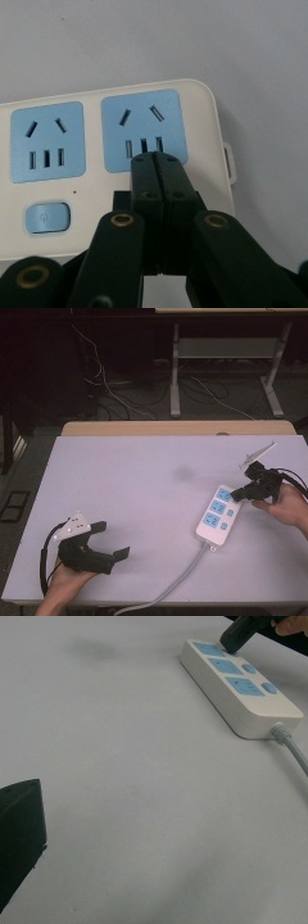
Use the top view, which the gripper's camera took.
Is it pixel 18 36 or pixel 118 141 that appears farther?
pixel 18 36

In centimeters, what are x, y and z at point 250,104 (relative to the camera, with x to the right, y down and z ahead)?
(4.9, -2.5, 14.9)

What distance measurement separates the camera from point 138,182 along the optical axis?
7.9 centimetres

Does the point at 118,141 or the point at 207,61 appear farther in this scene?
the point at 207,61

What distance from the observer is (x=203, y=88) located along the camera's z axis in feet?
0.401

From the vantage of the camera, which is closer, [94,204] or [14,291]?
[14,291]

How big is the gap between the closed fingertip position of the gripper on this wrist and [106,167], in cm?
1.7

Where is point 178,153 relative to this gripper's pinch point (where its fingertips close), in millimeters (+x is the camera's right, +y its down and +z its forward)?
(13, -7, 2)

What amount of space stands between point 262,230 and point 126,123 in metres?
0.080

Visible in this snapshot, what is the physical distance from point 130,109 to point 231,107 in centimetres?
5.8

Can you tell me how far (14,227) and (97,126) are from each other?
5.4cm

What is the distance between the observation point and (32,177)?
11.3 cm

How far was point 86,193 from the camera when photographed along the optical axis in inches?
4.39

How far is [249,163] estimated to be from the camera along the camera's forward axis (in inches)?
5.60

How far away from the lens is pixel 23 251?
107 millimetres

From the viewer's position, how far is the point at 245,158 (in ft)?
0.470

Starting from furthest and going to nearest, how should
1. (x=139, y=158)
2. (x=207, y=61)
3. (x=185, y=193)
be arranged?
(x=207, y=61) > (x=139, y=158) > (x=185, y=193)

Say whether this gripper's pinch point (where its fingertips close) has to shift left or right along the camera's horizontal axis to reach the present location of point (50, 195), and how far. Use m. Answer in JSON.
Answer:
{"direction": "left", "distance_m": 0.039}

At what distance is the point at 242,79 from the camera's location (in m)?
0.153

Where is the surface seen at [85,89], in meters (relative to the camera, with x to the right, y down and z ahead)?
(-0.039, -0.037, 0.154)

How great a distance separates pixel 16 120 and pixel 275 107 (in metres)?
0.127

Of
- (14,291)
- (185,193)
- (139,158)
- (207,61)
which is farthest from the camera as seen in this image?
(207,61)

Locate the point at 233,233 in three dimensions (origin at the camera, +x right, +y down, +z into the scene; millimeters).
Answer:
(17, 18, 64)

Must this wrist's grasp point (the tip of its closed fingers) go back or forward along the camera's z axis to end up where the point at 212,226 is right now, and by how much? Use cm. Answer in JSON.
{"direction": "back", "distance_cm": 4.7}

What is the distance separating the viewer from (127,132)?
117 mm

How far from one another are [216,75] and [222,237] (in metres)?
0.112

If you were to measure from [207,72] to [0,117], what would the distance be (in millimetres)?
108
